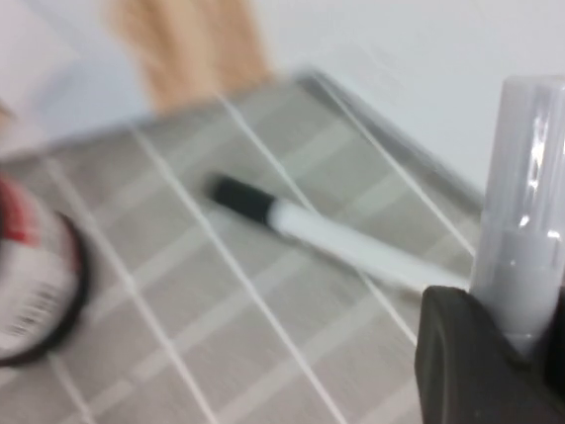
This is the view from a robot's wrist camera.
The estimated depth of the point at (30, 108) from the camera is 320 millimeters.
The depth of the point at (180, 325) minus the depth of the point at (504, 275) comes out to 191 millimeters.
The depth of the point at (288, 276) is 297 millimeters.
Along the camera's viewing axis, the point at (207, 203) is 314 millimeters out.
The point at (337, 155) has a depth from the camera of 313 millimeters.
Looking through the camera, the point at (434, 89) is about 316 millimeters away.
